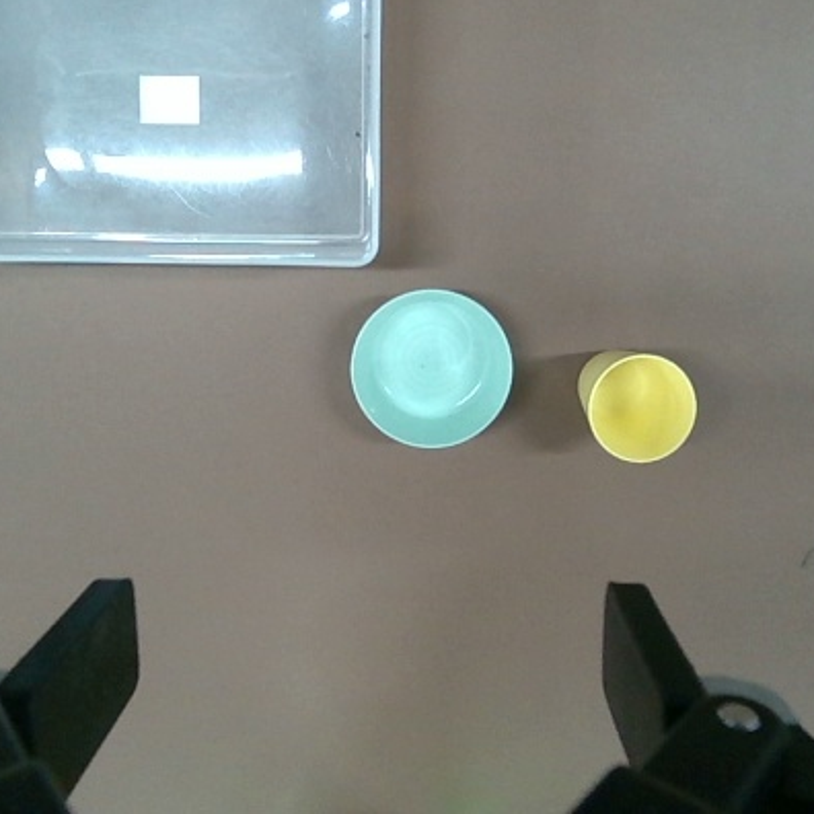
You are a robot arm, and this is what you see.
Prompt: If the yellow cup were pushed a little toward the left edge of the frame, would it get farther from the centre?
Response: no

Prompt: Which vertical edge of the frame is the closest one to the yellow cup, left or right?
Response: right

